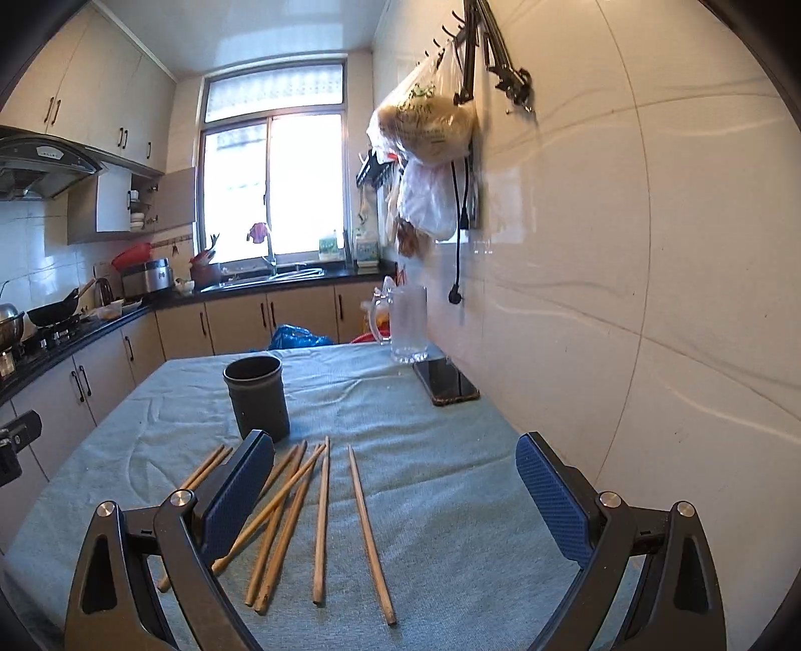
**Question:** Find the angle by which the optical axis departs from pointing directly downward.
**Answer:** Approx. 75 deg.

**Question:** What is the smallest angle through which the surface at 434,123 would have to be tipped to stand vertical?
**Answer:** Approx. 5 deg.

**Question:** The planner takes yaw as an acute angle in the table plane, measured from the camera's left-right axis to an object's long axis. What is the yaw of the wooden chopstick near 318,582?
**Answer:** Approx. 82 deg.

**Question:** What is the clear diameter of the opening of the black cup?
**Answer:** Approx. 7.2 cm.

